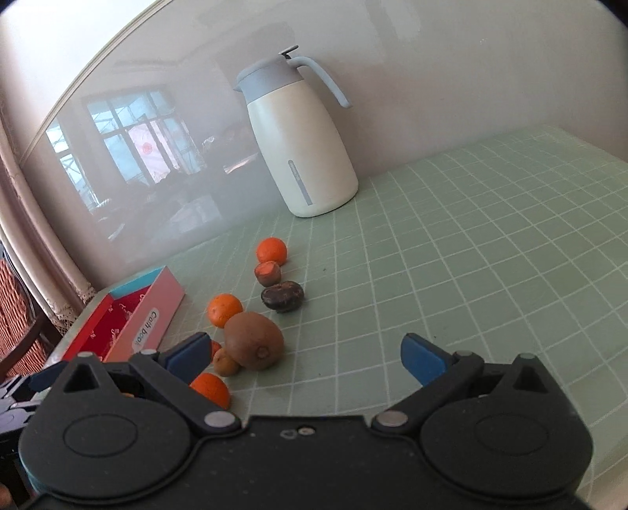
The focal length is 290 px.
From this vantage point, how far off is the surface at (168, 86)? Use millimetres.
464 millimetres
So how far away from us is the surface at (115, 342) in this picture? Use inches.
10.8 inches
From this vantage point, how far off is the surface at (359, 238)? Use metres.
0.352 metres
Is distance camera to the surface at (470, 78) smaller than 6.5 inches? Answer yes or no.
no
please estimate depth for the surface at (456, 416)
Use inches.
2.1 inches
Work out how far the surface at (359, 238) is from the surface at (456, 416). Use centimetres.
30.8 centimetres
